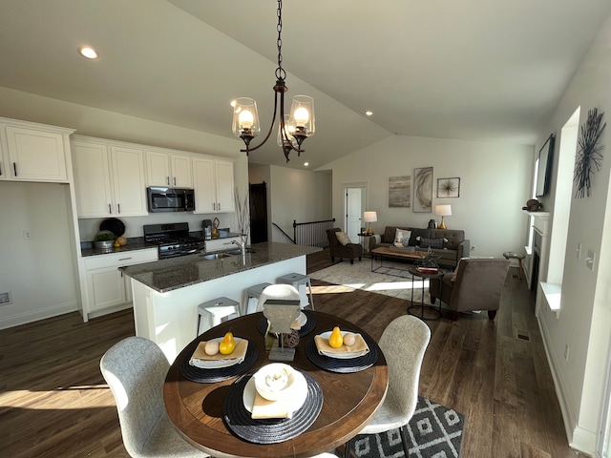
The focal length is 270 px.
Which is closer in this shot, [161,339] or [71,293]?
[161,339]

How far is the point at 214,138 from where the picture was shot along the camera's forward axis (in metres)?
5.18

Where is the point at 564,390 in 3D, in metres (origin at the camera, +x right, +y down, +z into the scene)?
(1.87, 1.17, 1.92)

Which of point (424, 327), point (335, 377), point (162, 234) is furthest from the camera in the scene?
point (162, 234)

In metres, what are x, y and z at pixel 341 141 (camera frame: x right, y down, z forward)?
(0.91, -2.21, 6.73)

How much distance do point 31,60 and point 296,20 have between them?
272 centimetres

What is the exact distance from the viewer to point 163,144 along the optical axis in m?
4.45

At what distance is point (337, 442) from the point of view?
0.89 metres

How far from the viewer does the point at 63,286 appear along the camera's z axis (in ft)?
11.8

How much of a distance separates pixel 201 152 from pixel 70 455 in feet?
14.5

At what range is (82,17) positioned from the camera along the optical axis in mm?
2301

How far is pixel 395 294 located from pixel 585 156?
2.98 meters

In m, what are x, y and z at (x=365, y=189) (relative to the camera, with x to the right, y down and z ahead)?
(1.76, -1.17, 7.85)

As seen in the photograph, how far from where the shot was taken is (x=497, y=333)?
3049 millimetres

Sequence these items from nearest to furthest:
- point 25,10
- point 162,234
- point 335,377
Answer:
1. point 335,377
2. point 25,10
3. point 162,234

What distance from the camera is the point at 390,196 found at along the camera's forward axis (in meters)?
7.25

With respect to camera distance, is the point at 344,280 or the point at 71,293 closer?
the point at 71,293

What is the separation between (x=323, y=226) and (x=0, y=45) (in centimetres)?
767

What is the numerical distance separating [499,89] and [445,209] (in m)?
3.53

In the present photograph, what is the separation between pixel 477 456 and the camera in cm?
159

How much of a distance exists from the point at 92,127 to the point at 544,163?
6.15 meters

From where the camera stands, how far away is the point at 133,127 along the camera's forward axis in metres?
4.09

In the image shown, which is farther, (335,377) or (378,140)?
(378,140)
